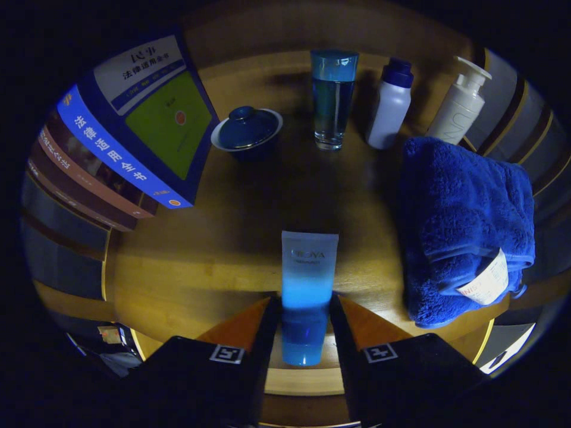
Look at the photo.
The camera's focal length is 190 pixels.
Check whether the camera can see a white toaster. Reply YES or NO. NO.
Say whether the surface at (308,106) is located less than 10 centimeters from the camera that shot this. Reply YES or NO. NO.
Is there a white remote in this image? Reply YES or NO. NO.
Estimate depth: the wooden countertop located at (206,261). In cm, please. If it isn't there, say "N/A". Approximately 17.0 centimeters.
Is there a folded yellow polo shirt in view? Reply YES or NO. NO.
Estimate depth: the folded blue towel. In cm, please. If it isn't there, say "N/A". Approximately 7.7 centimeters.
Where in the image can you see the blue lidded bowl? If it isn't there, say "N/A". (247,129)
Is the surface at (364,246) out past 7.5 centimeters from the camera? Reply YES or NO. YES.
